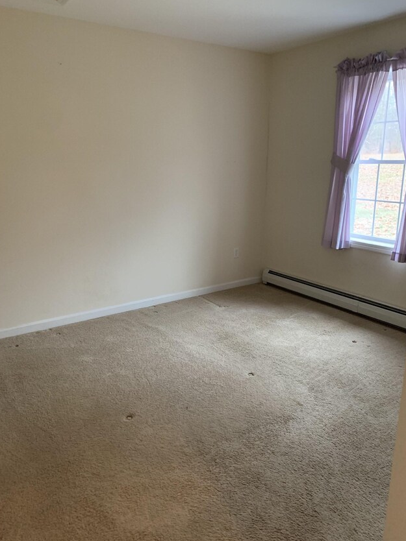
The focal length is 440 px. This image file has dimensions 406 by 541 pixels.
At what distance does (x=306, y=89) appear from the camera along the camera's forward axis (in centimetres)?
436

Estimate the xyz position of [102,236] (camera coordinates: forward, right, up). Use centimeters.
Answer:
(394, -90, 31)

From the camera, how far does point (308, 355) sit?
3316 mm

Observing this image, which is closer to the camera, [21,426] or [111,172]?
[21,426]

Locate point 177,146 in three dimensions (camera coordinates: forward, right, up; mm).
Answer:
(4216, -243, 1190)

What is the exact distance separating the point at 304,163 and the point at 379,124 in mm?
857

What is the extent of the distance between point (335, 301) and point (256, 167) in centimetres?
171

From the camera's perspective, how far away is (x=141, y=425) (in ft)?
8.04

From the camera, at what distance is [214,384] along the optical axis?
9.46ft

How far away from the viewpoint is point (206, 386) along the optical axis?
113 inches

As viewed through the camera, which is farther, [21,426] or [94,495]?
[21,426]

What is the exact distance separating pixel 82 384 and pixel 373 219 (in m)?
2.90

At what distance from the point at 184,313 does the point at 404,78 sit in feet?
8.83

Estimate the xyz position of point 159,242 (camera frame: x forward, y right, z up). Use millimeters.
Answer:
(4301, -427, 277)

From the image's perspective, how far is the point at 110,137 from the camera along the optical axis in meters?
3.80

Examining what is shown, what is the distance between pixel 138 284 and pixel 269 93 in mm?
2510

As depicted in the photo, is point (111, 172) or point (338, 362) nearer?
point (338, 362)

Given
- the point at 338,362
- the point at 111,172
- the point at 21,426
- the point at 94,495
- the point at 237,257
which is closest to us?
the point at 94,495

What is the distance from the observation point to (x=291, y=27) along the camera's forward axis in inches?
144

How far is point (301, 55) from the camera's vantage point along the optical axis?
14.3ft

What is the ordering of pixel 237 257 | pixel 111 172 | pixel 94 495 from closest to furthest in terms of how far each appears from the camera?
pixel 94 495 → pixel 111 172 → pixel 237 257

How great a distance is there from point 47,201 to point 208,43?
2155 mm

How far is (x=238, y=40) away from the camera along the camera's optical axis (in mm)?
4068
